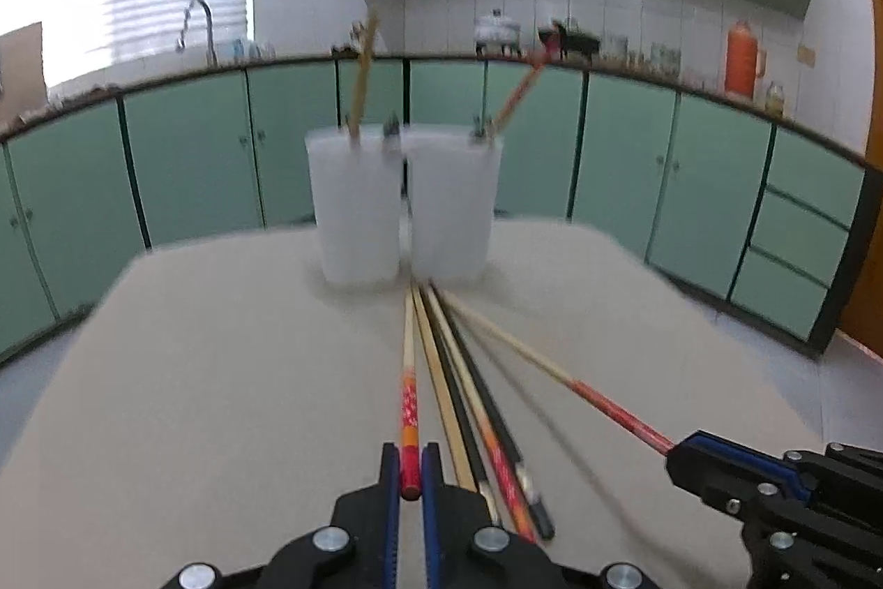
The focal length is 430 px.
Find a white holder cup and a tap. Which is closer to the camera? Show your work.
White holder cup: at (354, 181), depth ≈ 29.6 cm
Tap: at (180, 45), depth ≈ 124.4 cm
Comparison: 29.6 < 124.4
Closer: white holder cup
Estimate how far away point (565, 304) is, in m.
0.336
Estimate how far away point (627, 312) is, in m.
0.327
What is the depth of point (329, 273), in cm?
35.0
